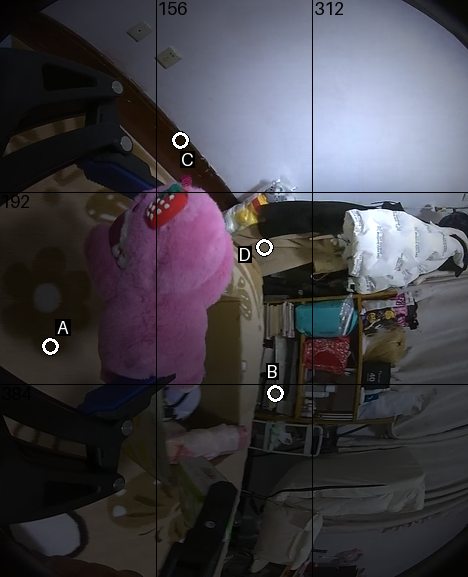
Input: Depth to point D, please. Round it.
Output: 48 inches
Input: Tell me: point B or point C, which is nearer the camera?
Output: point C
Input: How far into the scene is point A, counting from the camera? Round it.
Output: 7 inches
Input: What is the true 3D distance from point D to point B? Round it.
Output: 33 inches
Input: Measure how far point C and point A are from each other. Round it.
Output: 44 inches
